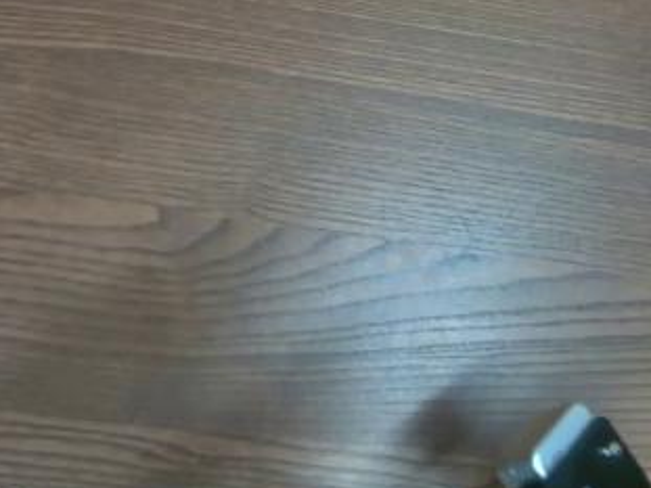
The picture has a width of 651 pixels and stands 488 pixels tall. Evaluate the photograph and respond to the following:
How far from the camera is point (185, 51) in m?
0.41

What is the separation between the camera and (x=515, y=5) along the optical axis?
426 millimetres

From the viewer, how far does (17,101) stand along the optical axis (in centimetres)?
40.5

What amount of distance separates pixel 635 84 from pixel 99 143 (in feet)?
1.08

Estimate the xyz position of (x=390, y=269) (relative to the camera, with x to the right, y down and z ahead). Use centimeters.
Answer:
(3.9, 1.5, 40.1)

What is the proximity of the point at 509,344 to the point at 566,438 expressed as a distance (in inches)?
6.10

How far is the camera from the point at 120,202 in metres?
0.40

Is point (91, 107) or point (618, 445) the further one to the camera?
point (91, 107)

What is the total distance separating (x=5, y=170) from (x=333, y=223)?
185 millimetres

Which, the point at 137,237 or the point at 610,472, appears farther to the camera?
the point at 137,237

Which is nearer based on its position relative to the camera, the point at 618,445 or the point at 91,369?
the point at 618,445

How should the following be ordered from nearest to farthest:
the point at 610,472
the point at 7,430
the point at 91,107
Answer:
the point at 610,472 → the point at 7,430 → the point at 91,107

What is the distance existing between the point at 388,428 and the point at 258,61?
22.8cm

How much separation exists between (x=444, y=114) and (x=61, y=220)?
0.755ft

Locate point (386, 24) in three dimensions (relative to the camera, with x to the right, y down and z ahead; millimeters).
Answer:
(38, -132, 421)

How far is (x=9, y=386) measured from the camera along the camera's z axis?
383 millimetres

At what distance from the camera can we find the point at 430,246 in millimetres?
403

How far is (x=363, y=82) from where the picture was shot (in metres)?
0.41

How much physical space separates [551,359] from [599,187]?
0.365ft

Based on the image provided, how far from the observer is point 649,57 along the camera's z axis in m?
0.43

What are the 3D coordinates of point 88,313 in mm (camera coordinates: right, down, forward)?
(-131, 39, 390)

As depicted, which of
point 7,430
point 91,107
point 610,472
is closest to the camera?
point 610,472

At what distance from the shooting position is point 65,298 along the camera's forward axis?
1.283 feet
